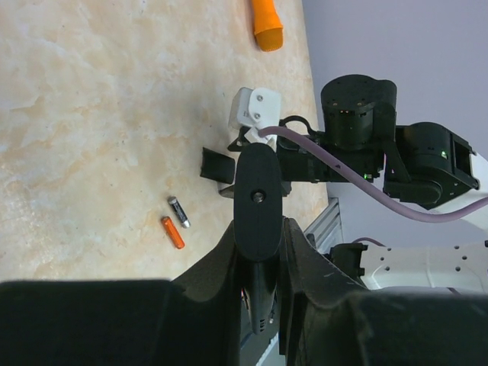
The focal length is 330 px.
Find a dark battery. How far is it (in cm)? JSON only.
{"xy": [173, 202], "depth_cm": 38.2}
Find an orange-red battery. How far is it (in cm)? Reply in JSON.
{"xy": [166, 221], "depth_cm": 37.2}
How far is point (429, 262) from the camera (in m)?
0.499
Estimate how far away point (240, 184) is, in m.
0.103
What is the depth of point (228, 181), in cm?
47.2
